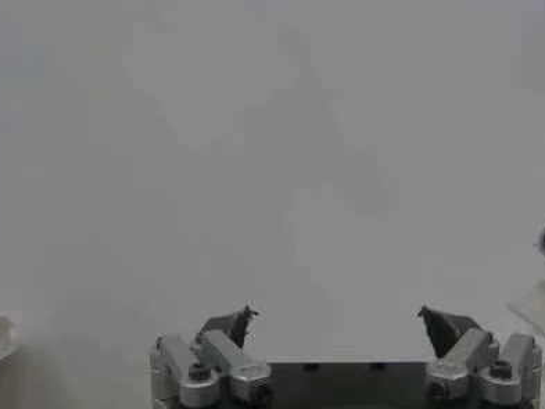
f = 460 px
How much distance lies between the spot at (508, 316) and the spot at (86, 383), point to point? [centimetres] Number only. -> 65.9
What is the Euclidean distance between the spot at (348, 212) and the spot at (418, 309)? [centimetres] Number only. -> 18.3
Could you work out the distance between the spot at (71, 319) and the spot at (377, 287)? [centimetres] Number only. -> 46.5
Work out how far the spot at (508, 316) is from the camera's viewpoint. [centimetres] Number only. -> 66.0
